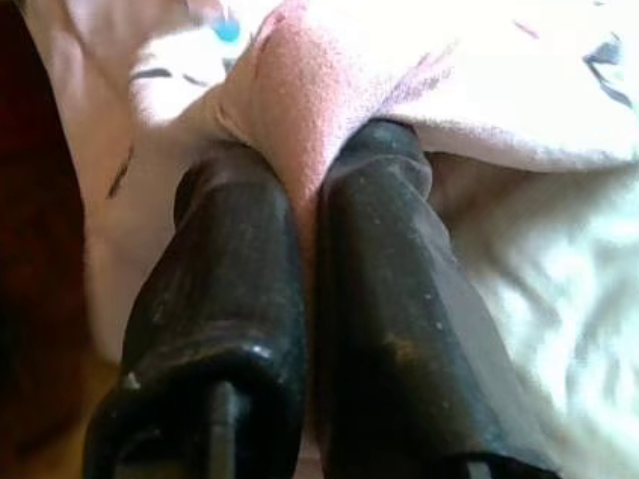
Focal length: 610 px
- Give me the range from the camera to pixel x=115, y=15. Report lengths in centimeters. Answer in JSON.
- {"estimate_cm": 49.4}
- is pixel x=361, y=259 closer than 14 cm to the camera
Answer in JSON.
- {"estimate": true}
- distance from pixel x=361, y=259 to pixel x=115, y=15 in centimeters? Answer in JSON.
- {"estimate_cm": 50.4}
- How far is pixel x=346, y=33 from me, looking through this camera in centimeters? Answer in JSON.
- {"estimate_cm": 8.0}
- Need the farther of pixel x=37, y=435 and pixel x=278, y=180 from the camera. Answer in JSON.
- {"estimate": "pixel x=37, y=435"}
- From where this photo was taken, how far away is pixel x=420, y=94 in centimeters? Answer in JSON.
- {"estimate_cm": 9.1}
